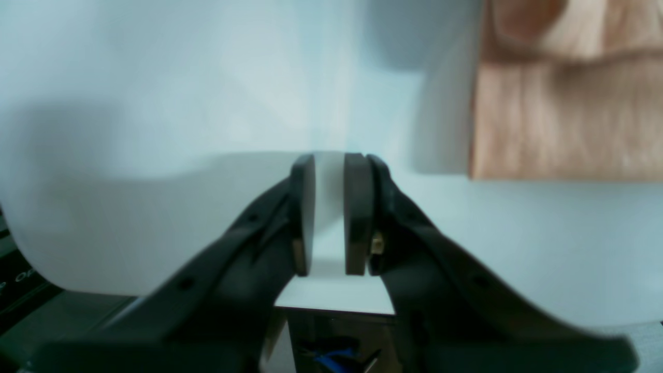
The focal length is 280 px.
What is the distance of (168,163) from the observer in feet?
0.48

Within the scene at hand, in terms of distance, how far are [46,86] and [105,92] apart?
4.1 centimetres

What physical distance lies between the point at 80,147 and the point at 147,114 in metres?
0.06

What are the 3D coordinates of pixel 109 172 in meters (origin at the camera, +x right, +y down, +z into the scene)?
(-0.130, -0.010, 0.159)

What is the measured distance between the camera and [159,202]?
156 millimetres

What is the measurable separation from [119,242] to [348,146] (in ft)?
0.52

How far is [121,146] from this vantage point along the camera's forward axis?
6.01 inches

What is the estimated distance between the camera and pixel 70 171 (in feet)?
0.54

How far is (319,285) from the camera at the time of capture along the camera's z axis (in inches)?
6.06

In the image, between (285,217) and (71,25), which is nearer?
(285,217)

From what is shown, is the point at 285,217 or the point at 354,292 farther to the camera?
the point at 354,292

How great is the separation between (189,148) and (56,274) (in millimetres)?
164

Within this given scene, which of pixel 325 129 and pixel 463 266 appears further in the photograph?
pixel 325 129

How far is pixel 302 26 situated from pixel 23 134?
18.4 cm

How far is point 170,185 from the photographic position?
0.15m

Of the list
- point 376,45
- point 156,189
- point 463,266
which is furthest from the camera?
point 156,189

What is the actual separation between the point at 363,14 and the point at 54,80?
0.560 feet

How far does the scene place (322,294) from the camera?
0.509ft

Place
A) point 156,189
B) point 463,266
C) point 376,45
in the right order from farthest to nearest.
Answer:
point 156,189 → point 376,45 → point 463,266

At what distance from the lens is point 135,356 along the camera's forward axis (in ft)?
0.14

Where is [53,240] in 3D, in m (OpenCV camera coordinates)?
(-0.193, 0.035, 0.188)

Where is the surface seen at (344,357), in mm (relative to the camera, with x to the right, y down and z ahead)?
(14, 323, 540)

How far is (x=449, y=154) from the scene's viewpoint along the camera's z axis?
0.387 feet
